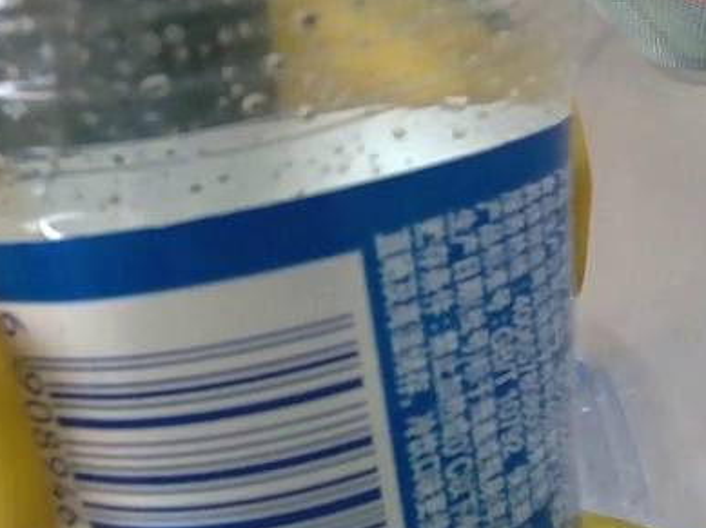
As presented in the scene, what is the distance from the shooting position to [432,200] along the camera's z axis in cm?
5.6

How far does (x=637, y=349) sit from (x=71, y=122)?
38.8 centimetres

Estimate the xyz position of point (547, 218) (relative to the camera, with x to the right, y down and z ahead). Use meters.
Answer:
(0.017, -0.004, 0.064)

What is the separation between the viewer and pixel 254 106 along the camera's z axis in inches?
2.07

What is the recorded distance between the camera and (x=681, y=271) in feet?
1.30

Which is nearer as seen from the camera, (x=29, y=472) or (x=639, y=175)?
(x=29, y=472)

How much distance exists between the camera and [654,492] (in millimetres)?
346

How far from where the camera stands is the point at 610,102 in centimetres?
50.7

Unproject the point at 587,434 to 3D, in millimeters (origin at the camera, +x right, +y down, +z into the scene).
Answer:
(128, 93, 390)

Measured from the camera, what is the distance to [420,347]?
0.06m

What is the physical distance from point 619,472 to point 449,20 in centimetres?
35.6

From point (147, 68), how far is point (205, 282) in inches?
0.64

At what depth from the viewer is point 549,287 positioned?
6.5cm

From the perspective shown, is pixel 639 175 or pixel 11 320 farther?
pixel 639 175

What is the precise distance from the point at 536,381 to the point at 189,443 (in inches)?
1.21

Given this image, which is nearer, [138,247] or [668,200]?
[138,247]

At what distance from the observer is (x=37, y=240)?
0.166 feet

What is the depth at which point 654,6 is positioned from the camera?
40.7 cm

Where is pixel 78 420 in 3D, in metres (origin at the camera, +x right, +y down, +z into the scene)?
(-0.021, 0.012, 0.053)

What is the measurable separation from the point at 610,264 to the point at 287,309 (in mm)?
415
